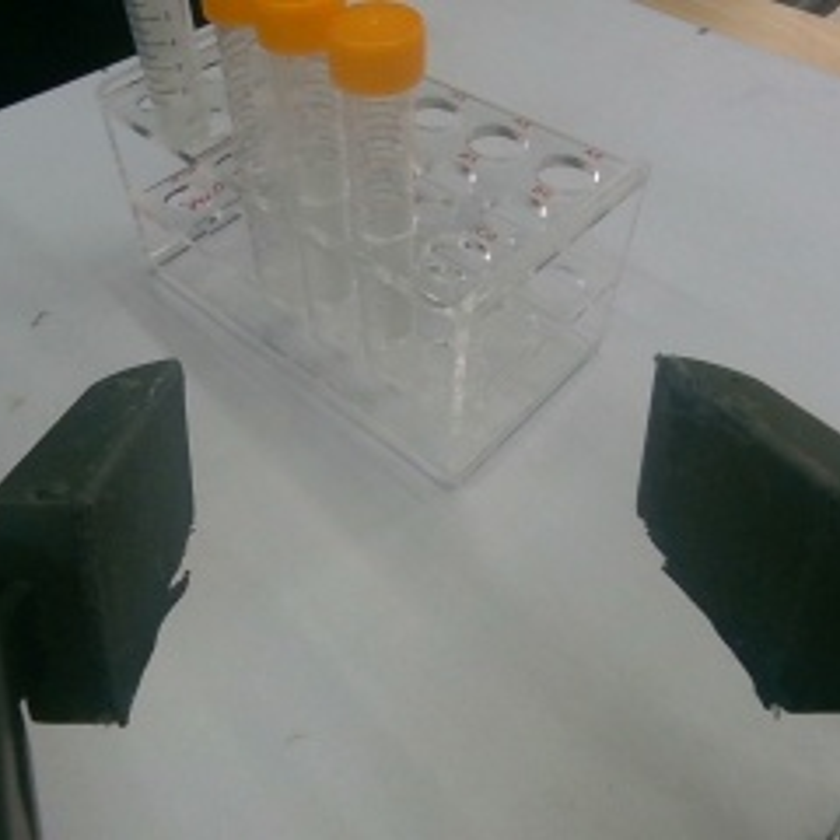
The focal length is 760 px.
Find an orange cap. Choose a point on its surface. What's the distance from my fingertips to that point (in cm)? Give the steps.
Where the fingertips would meet: pixel (423, 464), depth ≈ 11.2 cm
Orange cap: pixel (386, 64), depth ≈ 15.6 cm
Ahead = object depth - fingertip depth = 15.6 - 11.2 = 4.4 cm
Right of the fingertips ≈ -0.4 cm
Down from the fingertips ≈ -7.9 cm
Distance = √(ahead² + right² + down²) = √(4.4² + (-0.4)² + (-7.9)²) = 9.1 cm
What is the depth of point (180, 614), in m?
0.21
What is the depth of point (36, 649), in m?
0.07
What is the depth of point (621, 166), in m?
0.21
